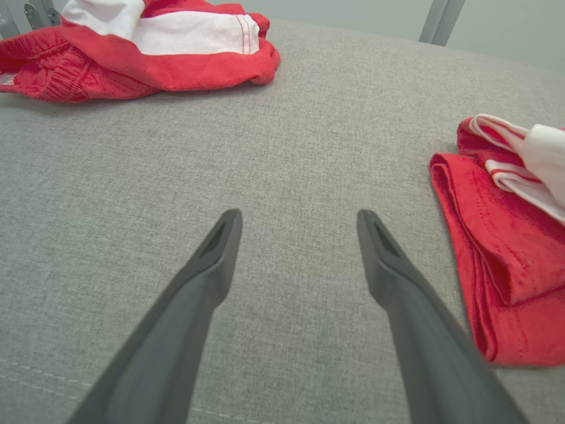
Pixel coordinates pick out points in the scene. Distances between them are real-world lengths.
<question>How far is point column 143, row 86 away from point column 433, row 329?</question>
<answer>243 millimeters</answer>
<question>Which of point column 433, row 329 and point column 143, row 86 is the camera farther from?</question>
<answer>Point column 143, row 86</answer>
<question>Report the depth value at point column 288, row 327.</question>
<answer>141 millimeters</answer>
